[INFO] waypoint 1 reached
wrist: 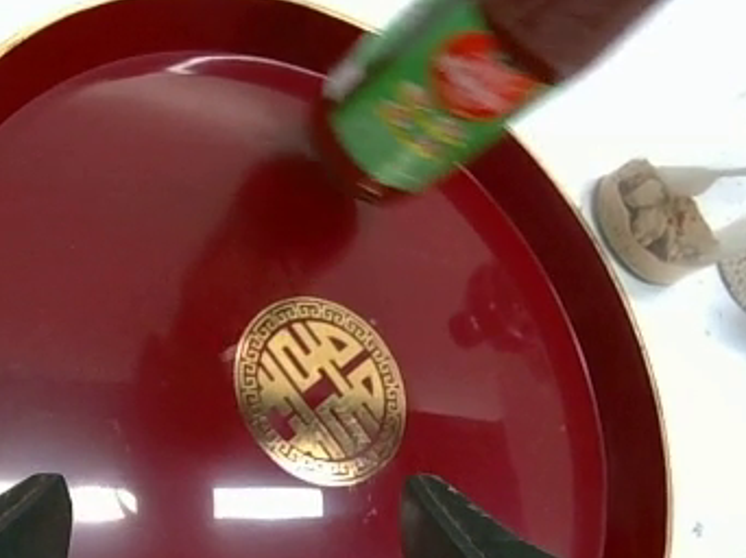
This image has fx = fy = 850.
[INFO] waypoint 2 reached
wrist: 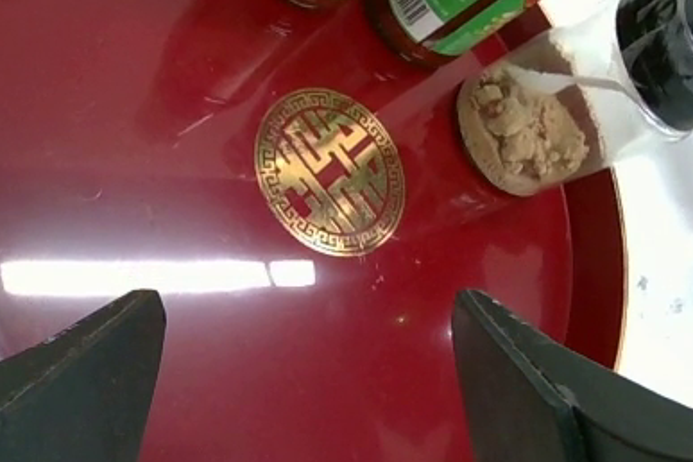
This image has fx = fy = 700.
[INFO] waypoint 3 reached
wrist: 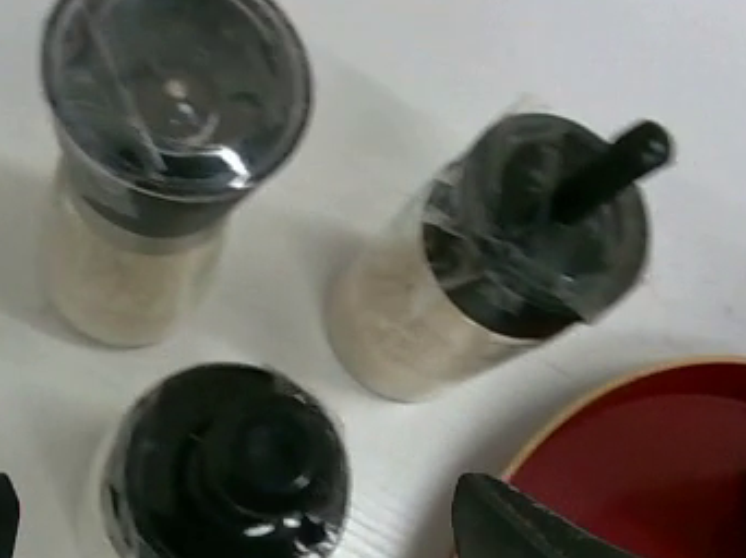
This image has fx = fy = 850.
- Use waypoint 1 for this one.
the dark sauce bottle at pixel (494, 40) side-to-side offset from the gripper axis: 0.071 m right.
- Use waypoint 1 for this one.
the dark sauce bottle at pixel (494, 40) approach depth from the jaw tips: 0.147 m.
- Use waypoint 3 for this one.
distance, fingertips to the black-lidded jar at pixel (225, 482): 0.022 m.
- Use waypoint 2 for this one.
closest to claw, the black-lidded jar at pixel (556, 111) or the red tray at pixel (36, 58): The red tray.
